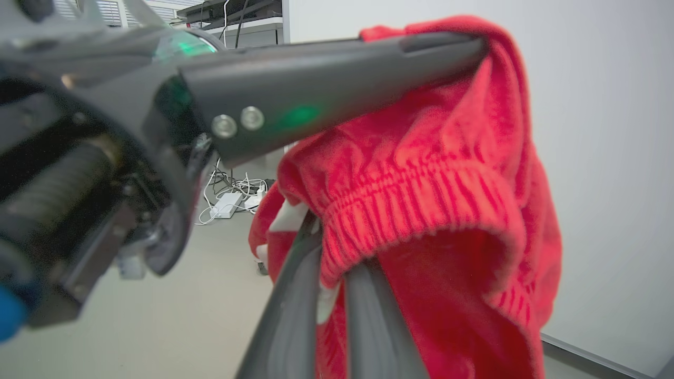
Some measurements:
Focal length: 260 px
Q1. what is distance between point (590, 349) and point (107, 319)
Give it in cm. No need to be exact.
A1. roughly 121 centimeters

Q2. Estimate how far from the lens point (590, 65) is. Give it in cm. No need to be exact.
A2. roughly 40 centimeters

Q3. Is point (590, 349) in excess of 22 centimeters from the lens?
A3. yes

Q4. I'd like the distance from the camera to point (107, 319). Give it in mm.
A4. roughly 691 millimeters

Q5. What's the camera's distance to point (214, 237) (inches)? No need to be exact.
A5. roughly 41 inches

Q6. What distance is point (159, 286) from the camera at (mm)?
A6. roughly 804 millimeters

